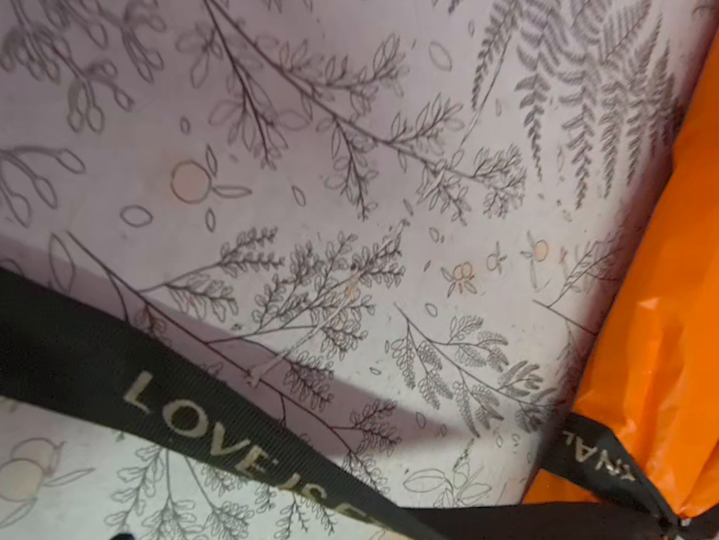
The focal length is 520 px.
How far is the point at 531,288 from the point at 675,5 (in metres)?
0.138

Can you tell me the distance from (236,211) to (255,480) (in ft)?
0.223

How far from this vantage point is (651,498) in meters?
0.202

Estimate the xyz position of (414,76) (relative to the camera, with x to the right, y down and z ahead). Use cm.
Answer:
(1.6, -5.3, 15.1)

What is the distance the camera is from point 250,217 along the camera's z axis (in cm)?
13.2

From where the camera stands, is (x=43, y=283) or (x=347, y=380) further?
(x=347, y=380)

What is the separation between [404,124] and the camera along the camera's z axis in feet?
0.499

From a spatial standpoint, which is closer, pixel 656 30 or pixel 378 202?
pixel 378 202

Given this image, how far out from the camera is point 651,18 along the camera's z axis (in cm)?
21.1

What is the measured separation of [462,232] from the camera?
0.173 m

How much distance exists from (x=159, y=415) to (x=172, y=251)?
36 millimetres

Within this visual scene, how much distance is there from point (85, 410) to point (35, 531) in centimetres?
2.7

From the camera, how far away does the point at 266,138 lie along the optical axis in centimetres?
13.0

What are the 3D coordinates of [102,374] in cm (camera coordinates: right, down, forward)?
(-5.5, 2.1, 11.6)

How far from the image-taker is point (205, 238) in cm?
12.6

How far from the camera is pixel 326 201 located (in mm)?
142

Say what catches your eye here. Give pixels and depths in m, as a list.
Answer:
- ribbon (230, 444): 0.130 m
